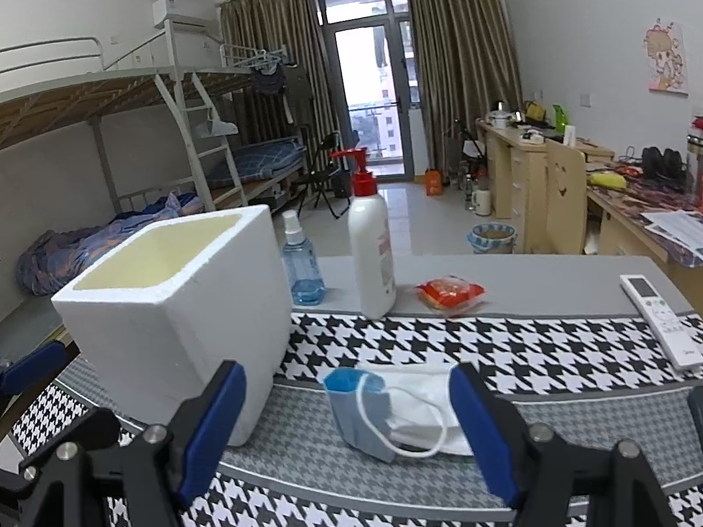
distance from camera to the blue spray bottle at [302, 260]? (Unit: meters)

0.432 meters

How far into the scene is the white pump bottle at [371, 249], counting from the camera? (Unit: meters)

0.361 meters

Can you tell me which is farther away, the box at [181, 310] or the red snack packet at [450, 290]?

The red snack packet

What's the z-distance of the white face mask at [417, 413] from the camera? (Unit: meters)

0.225 meters

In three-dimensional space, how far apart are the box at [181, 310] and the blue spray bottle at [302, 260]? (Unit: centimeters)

24.4 centimeters

